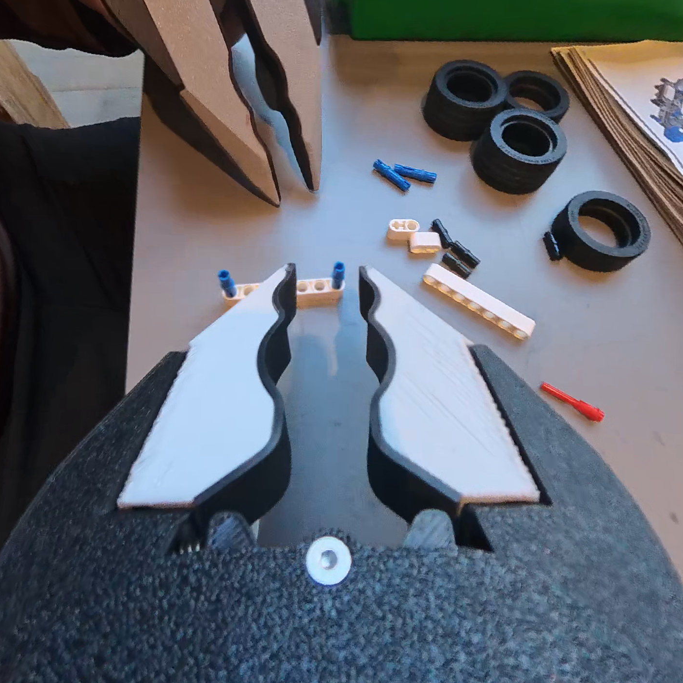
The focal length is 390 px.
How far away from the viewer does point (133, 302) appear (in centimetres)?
17.6

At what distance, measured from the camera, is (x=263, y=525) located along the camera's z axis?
0.493 feet

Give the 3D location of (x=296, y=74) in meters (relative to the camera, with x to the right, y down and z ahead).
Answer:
(-0.021, -0.124, 0.170)

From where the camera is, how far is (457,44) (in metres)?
0.26

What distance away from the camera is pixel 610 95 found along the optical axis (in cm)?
23.1

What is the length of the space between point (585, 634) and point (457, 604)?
14 millimetres

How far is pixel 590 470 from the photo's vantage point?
0.07m

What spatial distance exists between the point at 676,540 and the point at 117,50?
0.38m

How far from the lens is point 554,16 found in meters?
0.25

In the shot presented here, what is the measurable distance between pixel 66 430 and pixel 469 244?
25.8 centimetres

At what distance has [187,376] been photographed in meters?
0.09

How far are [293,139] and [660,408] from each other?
0.21 m

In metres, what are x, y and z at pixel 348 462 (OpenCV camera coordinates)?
(0.003, 0.047, 0.160)

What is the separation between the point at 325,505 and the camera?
0.15 m

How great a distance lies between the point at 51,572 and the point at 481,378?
0.269 ft

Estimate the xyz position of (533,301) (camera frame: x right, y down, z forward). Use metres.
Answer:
(0.094, -0.021, 0.193)

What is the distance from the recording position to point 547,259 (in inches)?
7.95
